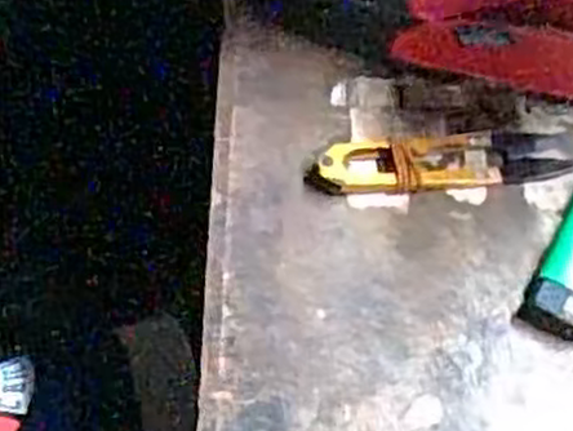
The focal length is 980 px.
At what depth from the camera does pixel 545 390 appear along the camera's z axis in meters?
0.333

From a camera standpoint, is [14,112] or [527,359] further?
[14,112]

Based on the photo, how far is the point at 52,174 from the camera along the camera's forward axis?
2.635 ft

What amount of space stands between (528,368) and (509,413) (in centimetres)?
1.8

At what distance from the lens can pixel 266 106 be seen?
0.390m

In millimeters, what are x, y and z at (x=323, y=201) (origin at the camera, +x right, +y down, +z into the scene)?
(14, -5, 366)

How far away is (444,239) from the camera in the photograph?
0.361 meters

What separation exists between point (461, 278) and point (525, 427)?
0.190 ft

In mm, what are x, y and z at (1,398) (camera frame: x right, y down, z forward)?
(-137, 88, 469)

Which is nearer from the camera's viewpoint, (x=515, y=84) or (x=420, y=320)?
(x=420, y=320)

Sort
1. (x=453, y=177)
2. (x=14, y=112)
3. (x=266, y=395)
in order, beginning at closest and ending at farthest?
(x=266, y=395), (x=453, y=177), (x=14, y=112)

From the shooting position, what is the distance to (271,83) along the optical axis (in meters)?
0.396

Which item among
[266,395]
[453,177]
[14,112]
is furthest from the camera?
[14,112]

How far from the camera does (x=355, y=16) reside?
0.385m

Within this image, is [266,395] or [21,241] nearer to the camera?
[266,395]

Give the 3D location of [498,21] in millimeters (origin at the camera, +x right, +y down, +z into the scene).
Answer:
(75, -69, 349)

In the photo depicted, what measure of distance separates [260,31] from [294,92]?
34 millimetres

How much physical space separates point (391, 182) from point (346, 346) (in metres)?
0.067

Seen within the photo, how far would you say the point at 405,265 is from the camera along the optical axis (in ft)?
1.168

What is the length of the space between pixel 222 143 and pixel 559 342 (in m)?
0.144

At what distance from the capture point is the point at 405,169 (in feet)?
1.209

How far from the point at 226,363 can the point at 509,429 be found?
0.318ft

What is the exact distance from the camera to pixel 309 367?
0.334m
